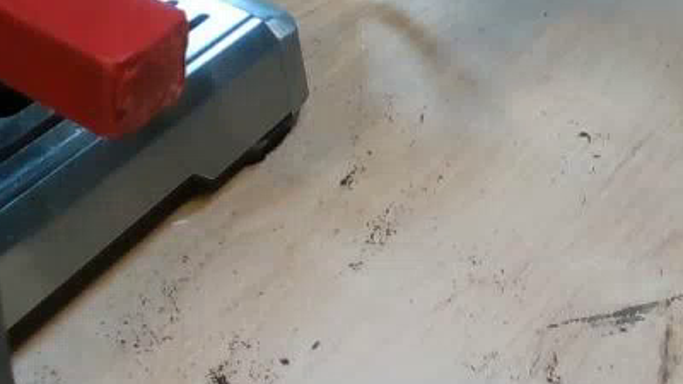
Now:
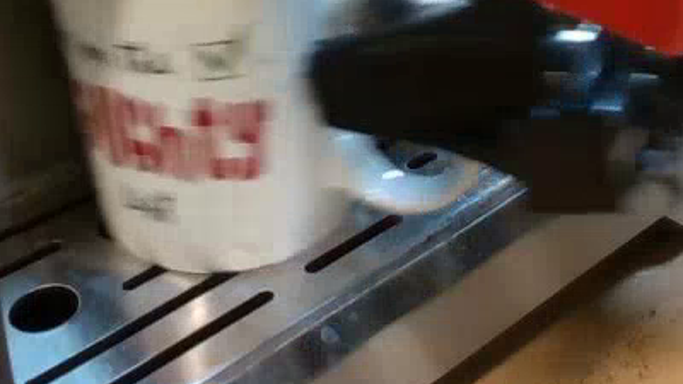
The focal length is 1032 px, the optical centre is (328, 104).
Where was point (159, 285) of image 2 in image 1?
out of view
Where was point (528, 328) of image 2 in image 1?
[72, 287]
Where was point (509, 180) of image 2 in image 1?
[45, 157]
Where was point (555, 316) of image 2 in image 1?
[98, 272]
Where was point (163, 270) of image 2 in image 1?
out of view
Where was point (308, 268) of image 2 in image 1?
out of view
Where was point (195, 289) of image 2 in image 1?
out of view
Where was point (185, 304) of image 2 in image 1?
out of view
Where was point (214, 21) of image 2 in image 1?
out of view
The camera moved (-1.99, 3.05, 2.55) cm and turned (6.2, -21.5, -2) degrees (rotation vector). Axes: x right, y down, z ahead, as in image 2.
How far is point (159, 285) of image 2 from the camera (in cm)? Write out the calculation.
Same point in image 1: out of view, so can't triangulate
Depth ≈ 29.0 cm
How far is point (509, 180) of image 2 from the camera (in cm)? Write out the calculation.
Same point in image 1: (45, 157)
Lens distortion: small
With the camera's turn undone = (45, 157) rotated by (-6.2, 21.5, 2) degrees = (435, 265)
Disparity in y = 265 - 180 = 85 px
Pixels from centre = 265 - 104 = 161 px
Depth = (focal length · move down - pixels from centre · move ahead) / disparity = (1032 · 3.05 - 161 · 2.55) / 85 = (3147.6 - 410.55) / 85 = 2737.05 / 85 = 32.2 cm
